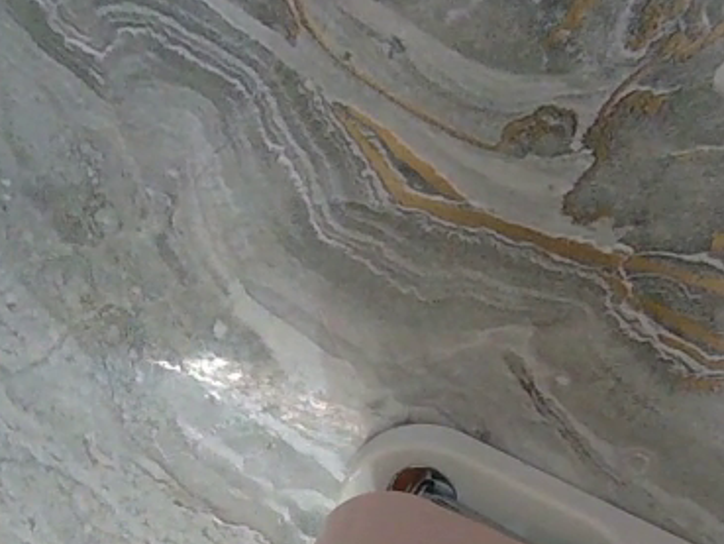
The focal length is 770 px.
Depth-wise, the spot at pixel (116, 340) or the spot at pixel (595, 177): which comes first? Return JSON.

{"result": "spot at pixel (595, 177)"}

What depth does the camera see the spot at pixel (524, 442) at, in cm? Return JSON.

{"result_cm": 11.4}

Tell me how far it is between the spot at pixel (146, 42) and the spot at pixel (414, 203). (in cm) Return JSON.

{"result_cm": 4.5}

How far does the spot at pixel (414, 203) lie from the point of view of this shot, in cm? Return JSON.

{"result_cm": 10.9}

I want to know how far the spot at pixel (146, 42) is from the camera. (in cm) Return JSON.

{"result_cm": 11.3}

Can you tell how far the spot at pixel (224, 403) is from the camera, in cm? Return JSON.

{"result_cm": 12.5}

